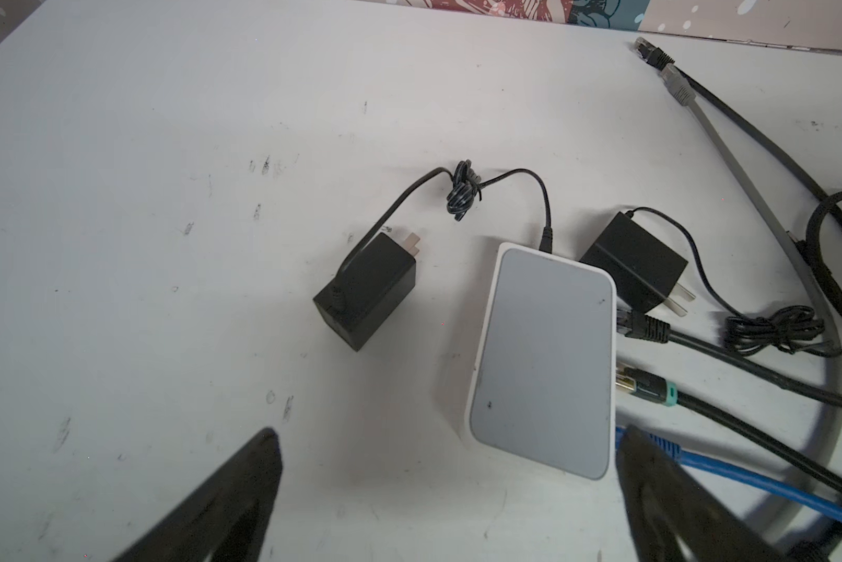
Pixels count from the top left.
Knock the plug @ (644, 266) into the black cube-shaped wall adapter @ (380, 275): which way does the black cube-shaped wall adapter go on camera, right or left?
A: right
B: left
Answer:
B
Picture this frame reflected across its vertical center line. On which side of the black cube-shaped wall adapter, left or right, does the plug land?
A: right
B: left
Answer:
B
